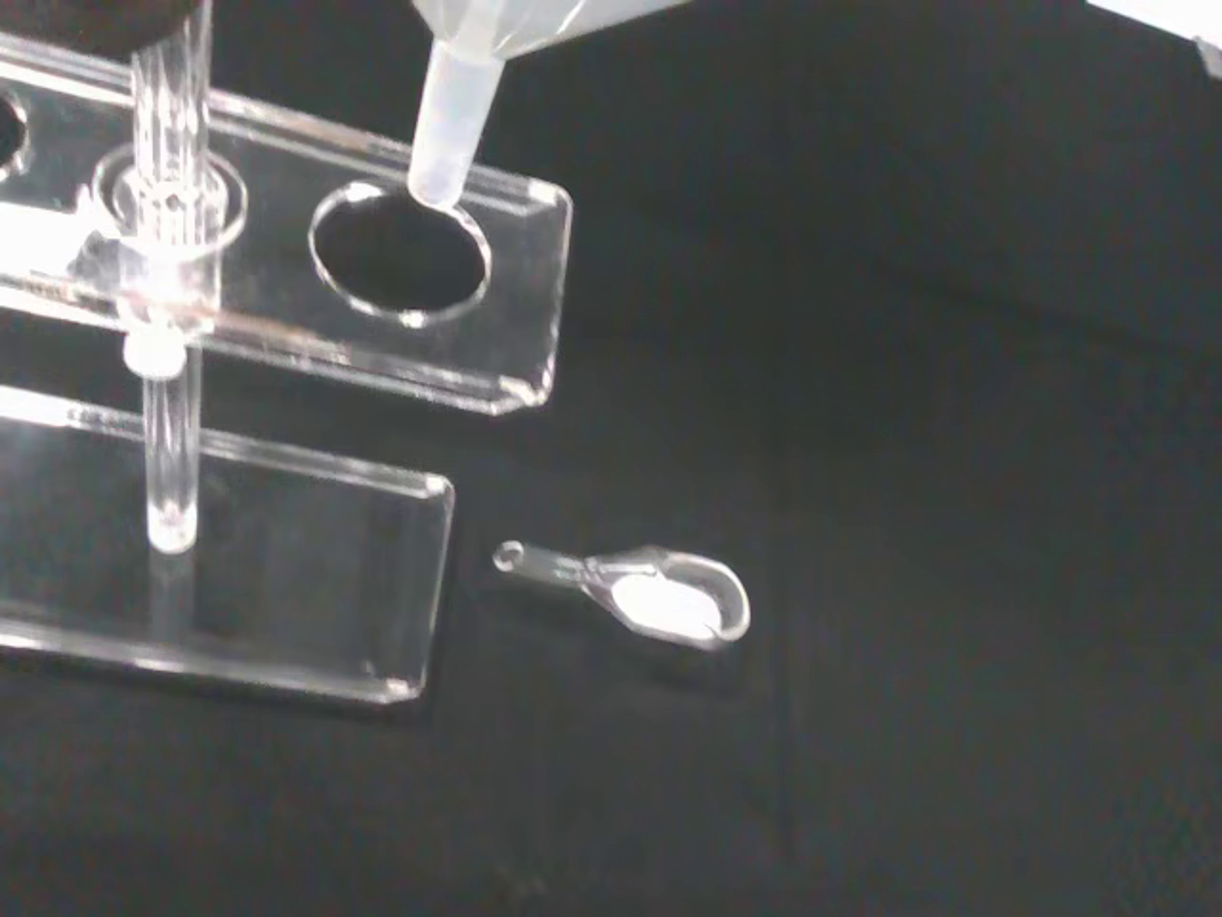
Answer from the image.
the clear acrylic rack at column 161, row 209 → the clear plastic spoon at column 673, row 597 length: 27cm.
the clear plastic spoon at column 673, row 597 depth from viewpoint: 48cm.
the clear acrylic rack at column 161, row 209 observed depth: 28cm.
